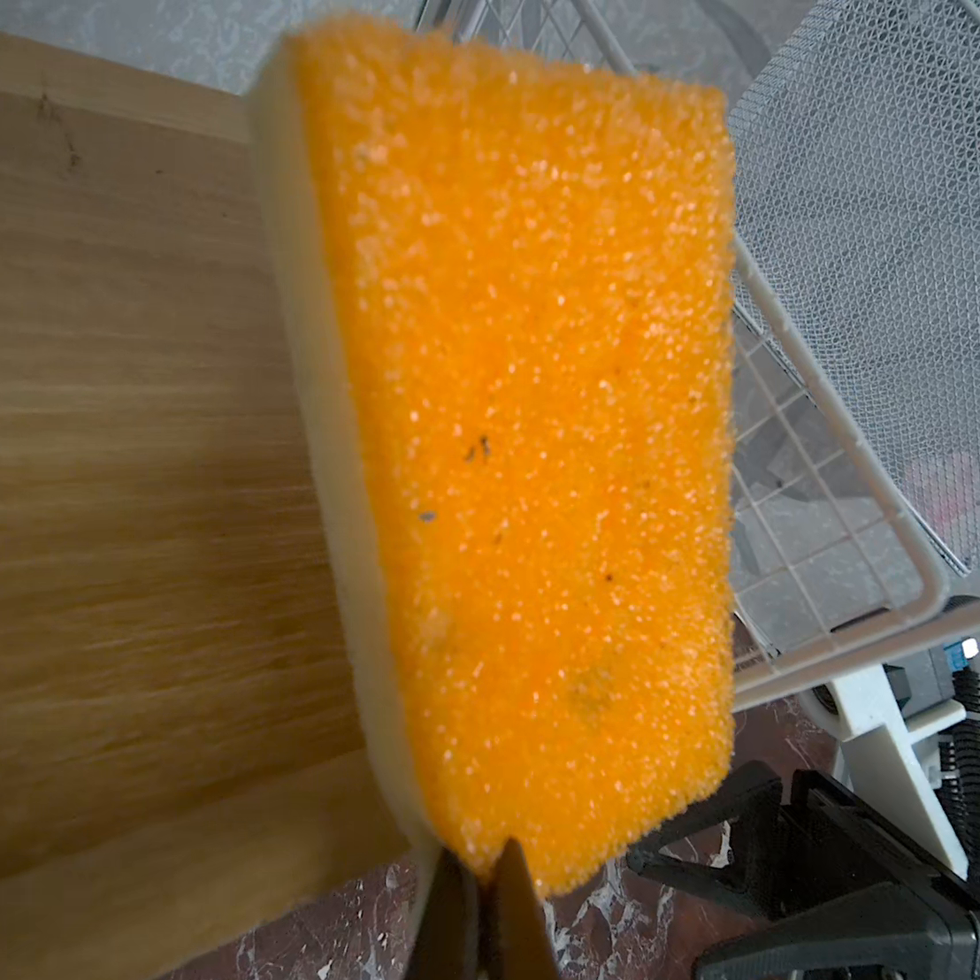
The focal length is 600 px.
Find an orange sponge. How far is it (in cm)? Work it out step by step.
Position in the image: (522, 440)
Edge pixels: (483, 45), (574, 886)
Size in pixels = √((574 − 483)² + (886 − 45)²) = 846 px
True size ≈ 10.7 cm
Distance from the camera = focal length × true size / size in pixels = 600 × 10.7 / 846 = 7.6 cm
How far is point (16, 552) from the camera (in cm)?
9.7
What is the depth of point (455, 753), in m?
0.079
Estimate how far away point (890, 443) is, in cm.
50.0
